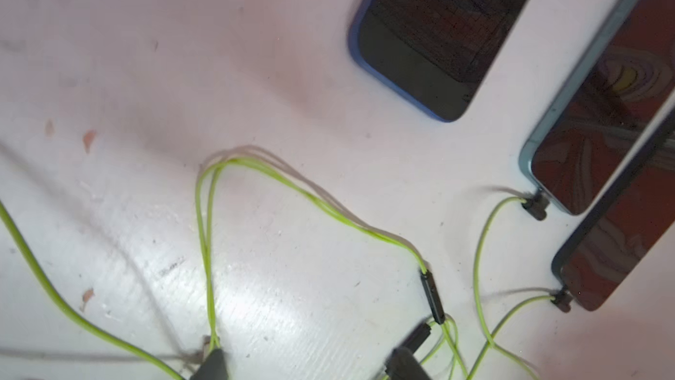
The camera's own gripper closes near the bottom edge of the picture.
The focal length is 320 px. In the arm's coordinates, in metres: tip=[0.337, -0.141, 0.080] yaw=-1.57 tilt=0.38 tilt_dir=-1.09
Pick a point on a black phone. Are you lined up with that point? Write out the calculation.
Black phone: at (665, 175)
Spot straight below the gripper: (261, 257)
Offset right in the image ~ 0.288 m
Offset up in the image ~ 0.016 m
Image right, in the arm's axes = (cos(yaw), sin(yaw)) = (cos(-1.57), sin(-1.57)) = (0.001, -1.000)
Image up, in the arm's axes = (-sin(yaw), cos(yaw)) = (1.000, 0.001)
Move = offset right * image right + offset up * image up = 0.288 * (0.001, -1.000) + 0.016 * (1.000, 0.001) = (0.016, -0.288) m
New position = tip + move = (0.337, -0.141) + (0.016, -0.288) = (0.353, -0.429) m
Length of the move = sqrt(0.016**2 + (-0.288)**2) = 0.288 m
Lined up (within 0.02 m)? 0.288 >= 0.02, so no
